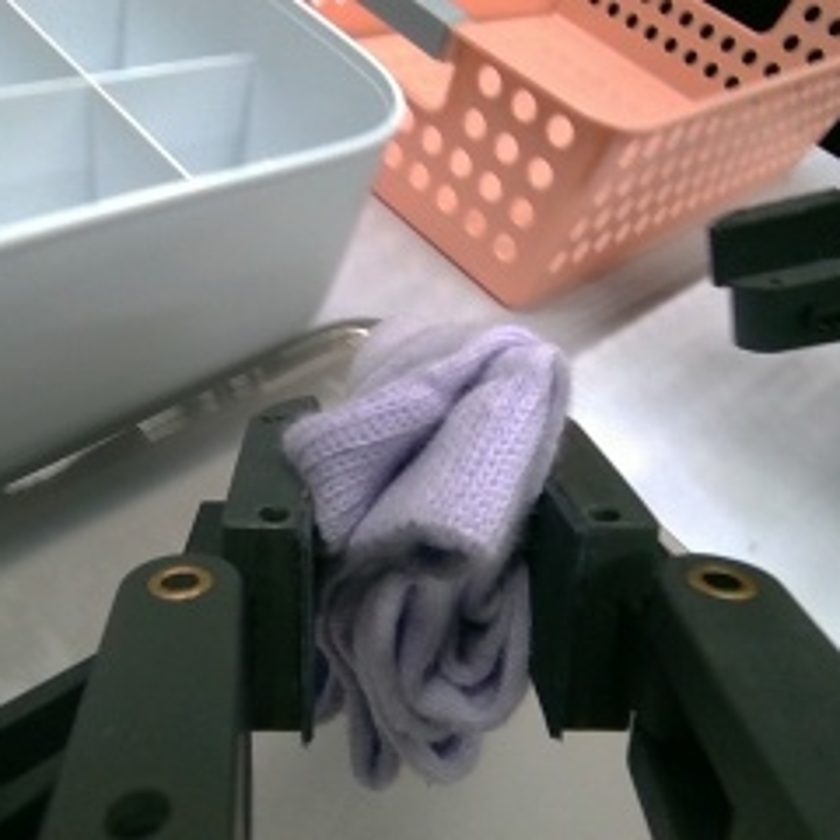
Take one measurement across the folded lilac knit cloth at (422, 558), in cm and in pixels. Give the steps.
Physical span ≈ 5.7 cm
Opposite edges: (415, 769), (430, 322)
Span in pixels = √((430 − 415)² + (769 − 322)²) = 447 px
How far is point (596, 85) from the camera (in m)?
0.44
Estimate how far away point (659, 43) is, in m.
0.46
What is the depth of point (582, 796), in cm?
17.6
